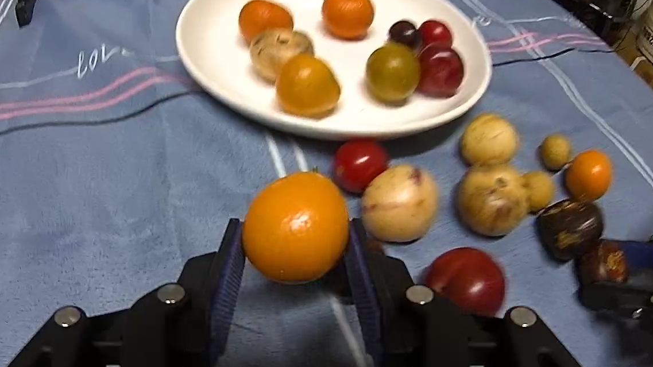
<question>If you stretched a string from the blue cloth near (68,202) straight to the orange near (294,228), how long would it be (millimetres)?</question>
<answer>~157 millimetres</answer>
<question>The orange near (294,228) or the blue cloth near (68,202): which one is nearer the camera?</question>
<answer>the orange</answer>
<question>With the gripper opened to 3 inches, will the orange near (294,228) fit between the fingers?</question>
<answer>yes</answer>
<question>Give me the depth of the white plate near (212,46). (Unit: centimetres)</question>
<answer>~27.2 centimetres</answer>
